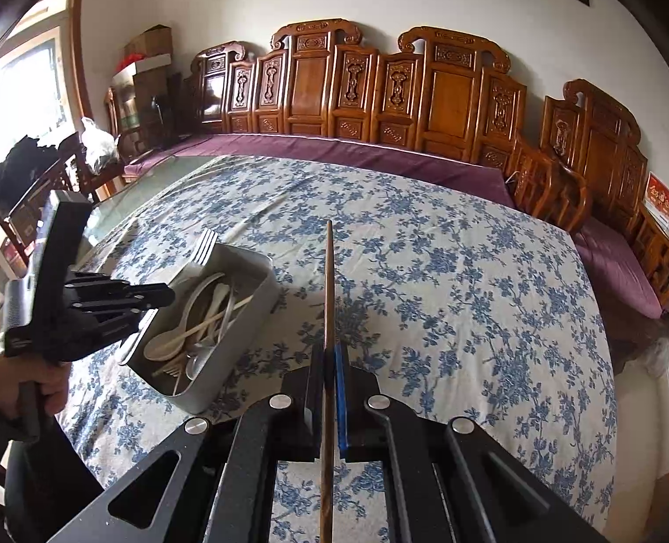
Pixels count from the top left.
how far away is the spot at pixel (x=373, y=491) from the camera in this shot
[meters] 0.184 meters.
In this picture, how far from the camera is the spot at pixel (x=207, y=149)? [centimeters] 122.3 centimeters.
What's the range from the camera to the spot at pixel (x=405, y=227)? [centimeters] 47.1 centimeters.
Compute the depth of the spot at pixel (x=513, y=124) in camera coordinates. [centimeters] 87.0 centimeters.
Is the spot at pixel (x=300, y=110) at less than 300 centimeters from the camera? Yes.
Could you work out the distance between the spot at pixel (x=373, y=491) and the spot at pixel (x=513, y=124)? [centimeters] 133.4 centimeters.
